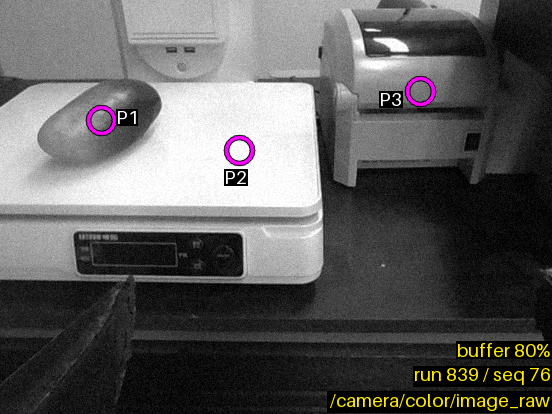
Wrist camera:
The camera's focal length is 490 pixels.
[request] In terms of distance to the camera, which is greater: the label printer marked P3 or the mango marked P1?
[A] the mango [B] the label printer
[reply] B
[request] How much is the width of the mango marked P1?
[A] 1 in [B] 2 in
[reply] B
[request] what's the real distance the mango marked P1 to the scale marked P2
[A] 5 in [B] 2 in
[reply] A
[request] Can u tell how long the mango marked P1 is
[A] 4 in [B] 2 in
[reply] A
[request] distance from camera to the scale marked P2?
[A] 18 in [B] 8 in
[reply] A
